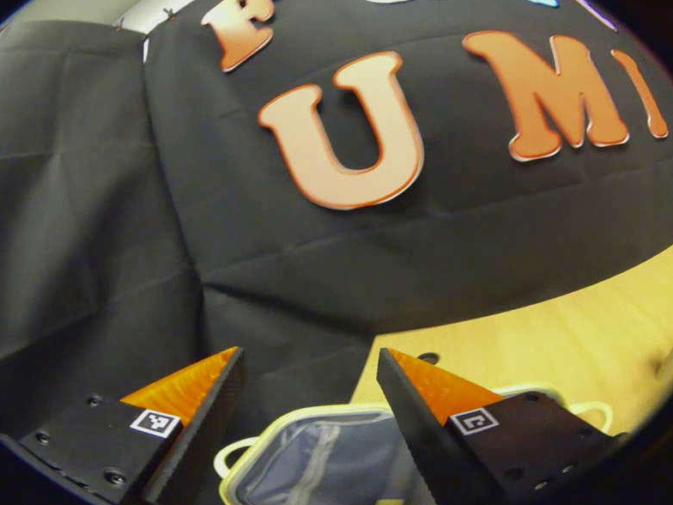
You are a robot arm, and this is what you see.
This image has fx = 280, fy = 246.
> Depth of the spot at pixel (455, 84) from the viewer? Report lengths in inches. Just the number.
13
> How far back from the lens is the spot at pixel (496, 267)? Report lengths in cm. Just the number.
45
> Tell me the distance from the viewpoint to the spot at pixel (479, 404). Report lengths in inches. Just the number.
3
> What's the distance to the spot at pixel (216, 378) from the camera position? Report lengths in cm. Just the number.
11
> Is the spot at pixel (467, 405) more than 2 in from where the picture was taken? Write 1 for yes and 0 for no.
1
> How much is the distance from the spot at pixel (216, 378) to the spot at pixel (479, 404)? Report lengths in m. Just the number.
0.11
